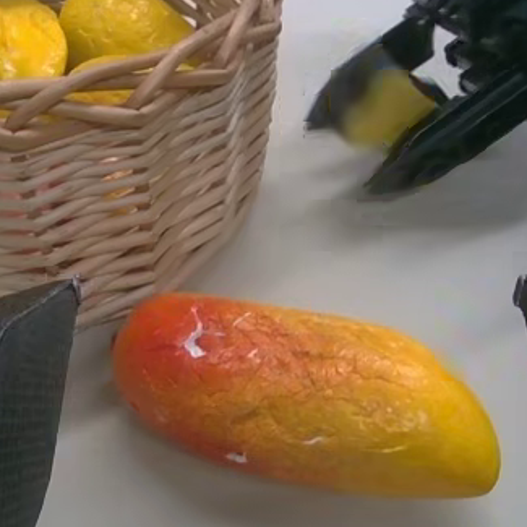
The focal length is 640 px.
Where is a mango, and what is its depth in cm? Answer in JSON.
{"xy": [276, 393], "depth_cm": 17.4}
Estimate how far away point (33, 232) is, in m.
0.193
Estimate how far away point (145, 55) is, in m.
0.167
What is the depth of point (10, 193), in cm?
17.9
